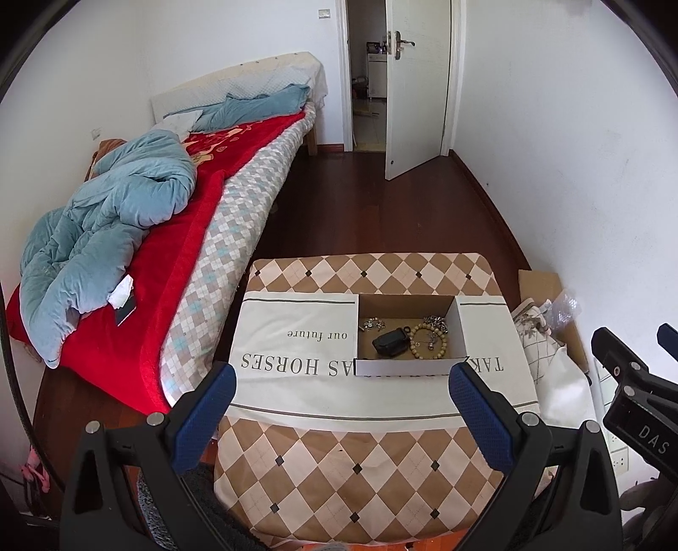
Is the spot at pixel (319, 82) at less than 380 cm from the camera? -> Yes.
Locate a bed and estimate the distance from the camera (centimetres). -> (178, 221), 66 cm
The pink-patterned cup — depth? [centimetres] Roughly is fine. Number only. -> Not found.
Estimate how far from the lens the white door is. [centimetres] Roughly is fine. Number only. -> 128
